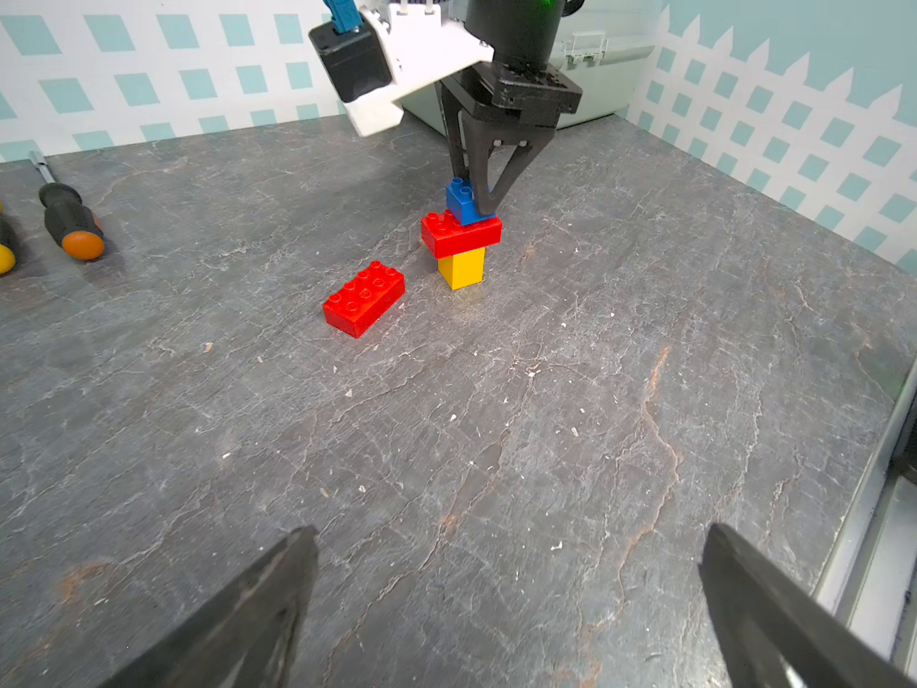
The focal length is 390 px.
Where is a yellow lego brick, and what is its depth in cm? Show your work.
Location: (459, 268)
Edges: (442, 276), (483, 263)
Size in the image = sqrt((483 - 442)^2 + (276 - 263)^2) = 43 px
Real size ≈ 3.9 cm
Distance = focal length * real size / size in the image = 390 * 3.9 / 43 = 35.4 cm
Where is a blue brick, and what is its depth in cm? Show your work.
Location: (459, 194)
Edges: (448, 185), (478, 221)
Size in the image = sqrt((478 - 448)^2 + (221 - 185)^2) = 47 px
Real size ≈ 3.6 cm
Distance = focal length * real size / size in the image = 390 * 3.6 / 47 = 29.9 cm
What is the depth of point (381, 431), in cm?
25.8
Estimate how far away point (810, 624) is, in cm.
6.6
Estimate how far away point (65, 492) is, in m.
0.213
